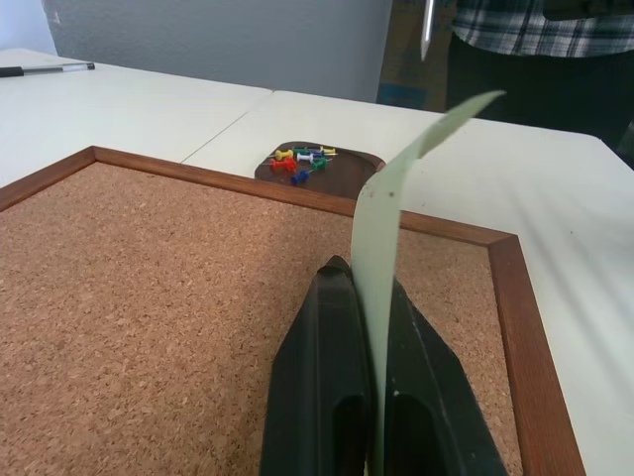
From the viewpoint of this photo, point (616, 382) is sixteen centimetres away.
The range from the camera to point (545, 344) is sixteen centimetres.
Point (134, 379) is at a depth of thirteen centimetres.
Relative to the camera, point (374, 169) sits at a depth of thirty centimetres.
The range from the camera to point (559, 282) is twenty-one centimetres.
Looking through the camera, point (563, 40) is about sixty centimetres away.
